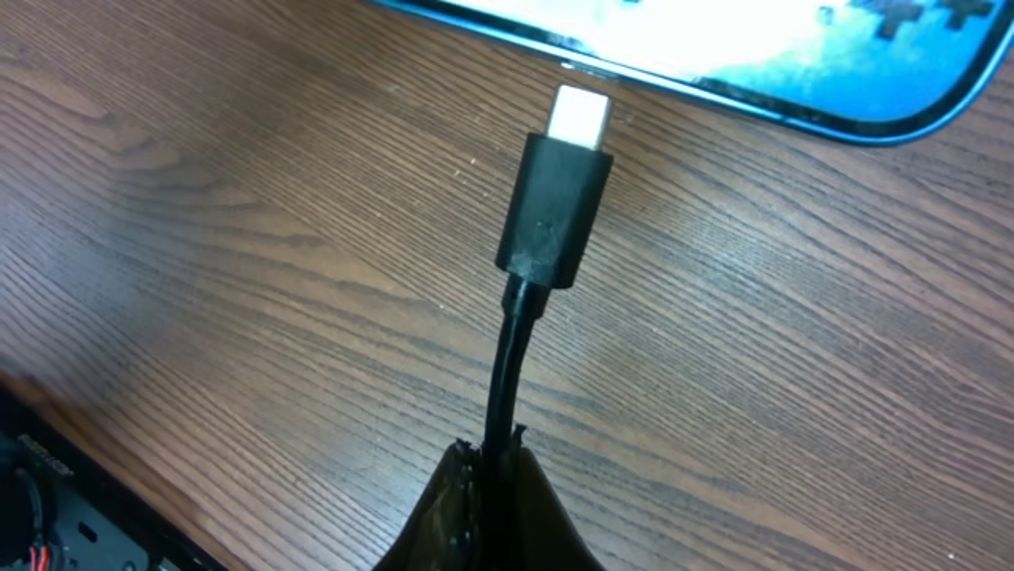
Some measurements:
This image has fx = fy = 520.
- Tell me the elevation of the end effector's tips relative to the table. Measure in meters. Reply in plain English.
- I'd estimate 0.174 meters.
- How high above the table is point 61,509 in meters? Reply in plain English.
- Its height is 0.025 meters.
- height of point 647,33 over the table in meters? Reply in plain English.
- It's 0.206 meters up.
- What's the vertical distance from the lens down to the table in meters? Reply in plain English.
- It's 0.267 meters up.
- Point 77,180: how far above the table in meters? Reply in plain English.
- Its height is 0.000 meters.
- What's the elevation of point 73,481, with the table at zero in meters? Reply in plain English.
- Its height is 0.022 meters.
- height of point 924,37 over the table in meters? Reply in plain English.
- Its height is 0.211 meters.
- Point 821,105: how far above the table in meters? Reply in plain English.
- Its height is 0.208 meters.
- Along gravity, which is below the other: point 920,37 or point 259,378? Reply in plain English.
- It's point 259,378.
